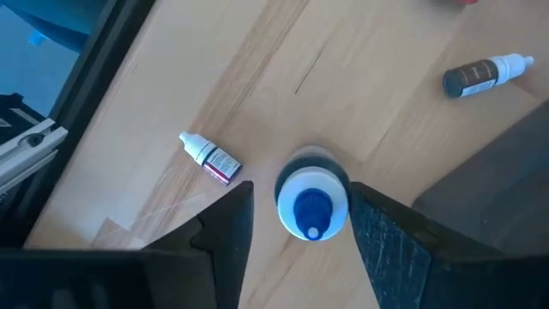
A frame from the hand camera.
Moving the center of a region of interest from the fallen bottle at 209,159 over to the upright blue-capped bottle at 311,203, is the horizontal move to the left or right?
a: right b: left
a

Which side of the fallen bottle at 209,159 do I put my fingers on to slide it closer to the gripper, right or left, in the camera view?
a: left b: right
a

